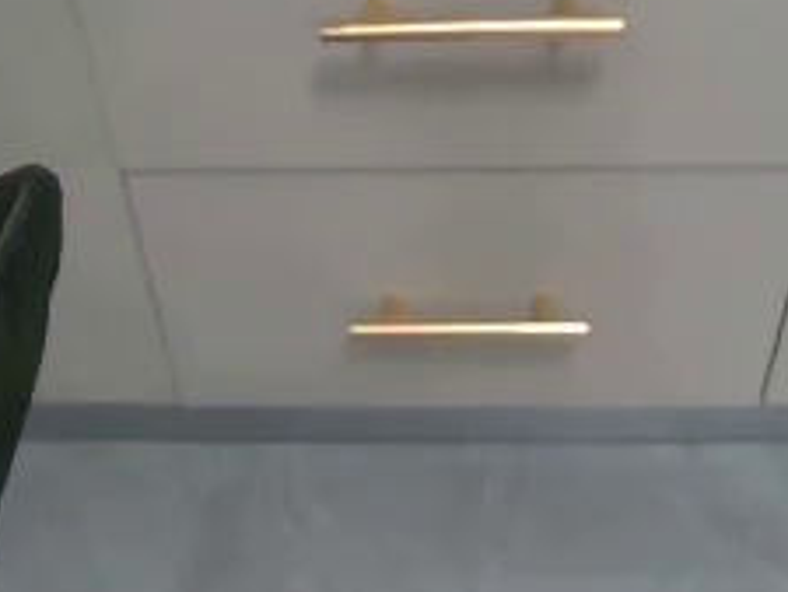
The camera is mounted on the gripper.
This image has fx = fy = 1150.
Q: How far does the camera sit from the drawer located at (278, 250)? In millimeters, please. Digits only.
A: 669
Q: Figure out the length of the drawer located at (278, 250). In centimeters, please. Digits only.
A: 37
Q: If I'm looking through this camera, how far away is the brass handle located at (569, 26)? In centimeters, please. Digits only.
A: 54
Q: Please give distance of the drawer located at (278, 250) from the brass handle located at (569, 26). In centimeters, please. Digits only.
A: 23
